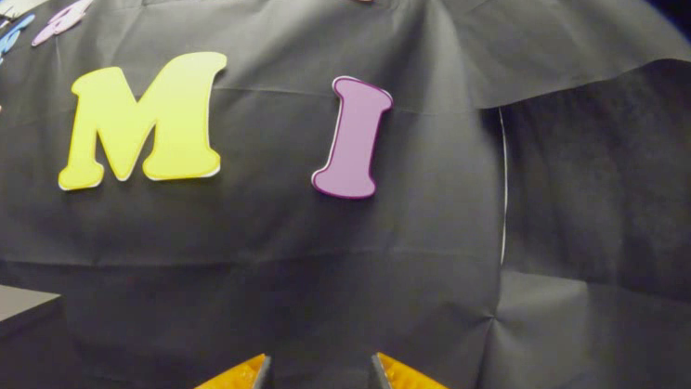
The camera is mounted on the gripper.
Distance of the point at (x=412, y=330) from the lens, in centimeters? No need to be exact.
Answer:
55 cm
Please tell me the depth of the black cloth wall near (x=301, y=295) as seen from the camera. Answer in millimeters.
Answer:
548 mm
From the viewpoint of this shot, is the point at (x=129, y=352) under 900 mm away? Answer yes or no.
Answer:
Yes
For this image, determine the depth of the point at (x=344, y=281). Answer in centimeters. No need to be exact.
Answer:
57 cm
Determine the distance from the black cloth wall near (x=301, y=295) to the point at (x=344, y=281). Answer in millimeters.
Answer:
92 mm
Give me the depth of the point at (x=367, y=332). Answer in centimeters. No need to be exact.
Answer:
57 cm
